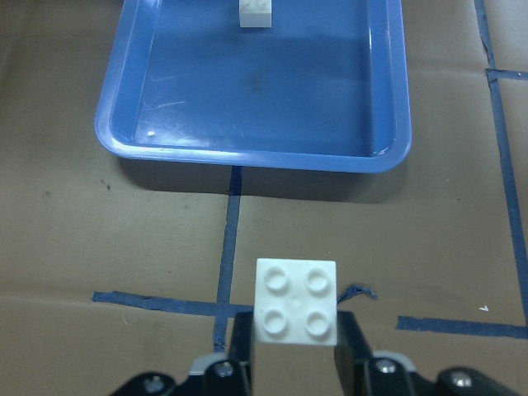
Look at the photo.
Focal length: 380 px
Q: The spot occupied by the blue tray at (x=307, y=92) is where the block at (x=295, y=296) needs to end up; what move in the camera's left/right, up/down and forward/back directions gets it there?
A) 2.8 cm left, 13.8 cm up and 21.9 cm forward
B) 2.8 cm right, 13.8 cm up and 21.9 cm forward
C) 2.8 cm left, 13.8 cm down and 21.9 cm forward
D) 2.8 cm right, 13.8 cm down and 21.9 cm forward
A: B
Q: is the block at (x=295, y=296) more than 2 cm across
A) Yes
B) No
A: A
